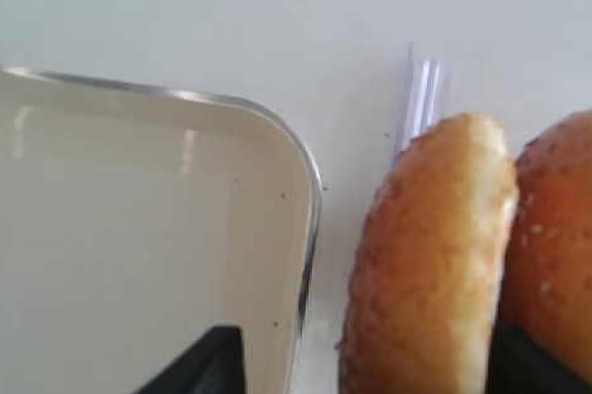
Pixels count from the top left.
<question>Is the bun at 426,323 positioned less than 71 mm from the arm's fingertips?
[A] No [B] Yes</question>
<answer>[B] Yes</answer>
